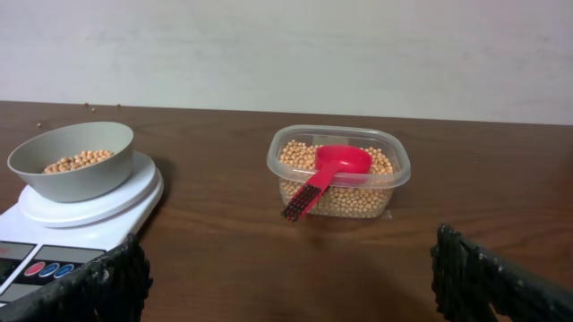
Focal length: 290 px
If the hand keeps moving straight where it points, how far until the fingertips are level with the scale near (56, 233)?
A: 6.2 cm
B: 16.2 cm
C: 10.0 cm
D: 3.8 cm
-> B
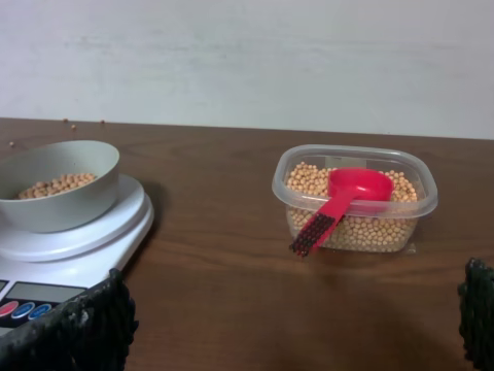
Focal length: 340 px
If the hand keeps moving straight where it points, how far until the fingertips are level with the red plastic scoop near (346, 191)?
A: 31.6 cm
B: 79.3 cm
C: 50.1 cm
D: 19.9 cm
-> D
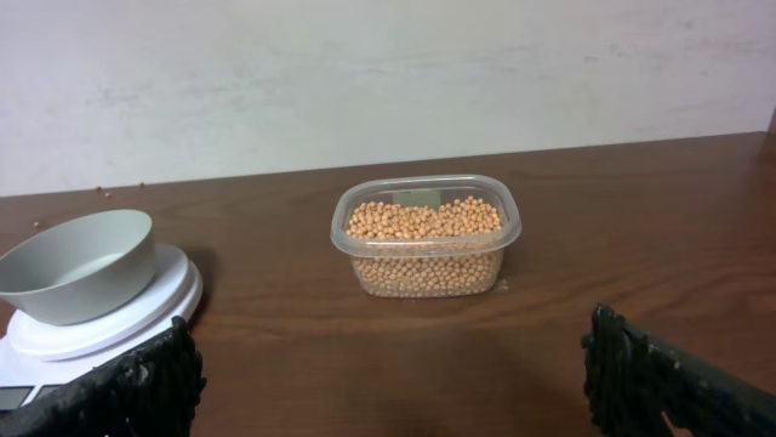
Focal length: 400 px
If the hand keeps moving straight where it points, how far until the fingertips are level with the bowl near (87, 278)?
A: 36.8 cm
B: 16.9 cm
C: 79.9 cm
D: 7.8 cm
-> B
